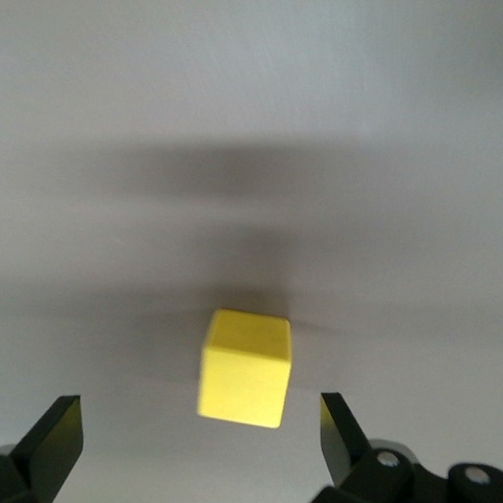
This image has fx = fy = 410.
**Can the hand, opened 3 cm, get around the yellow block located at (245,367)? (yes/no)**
no

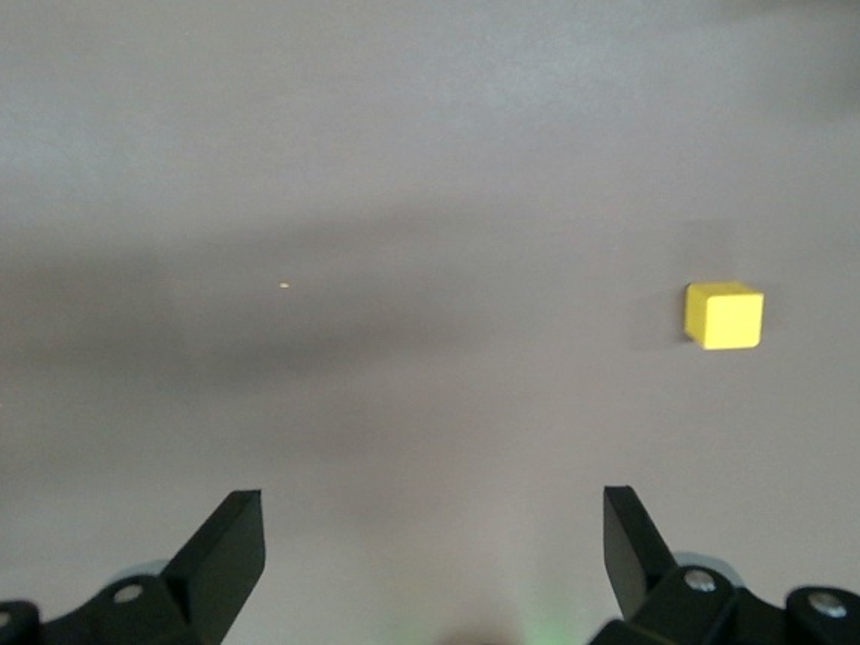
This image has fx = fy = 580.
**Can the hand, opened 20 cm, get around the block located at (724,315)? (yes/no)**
yes

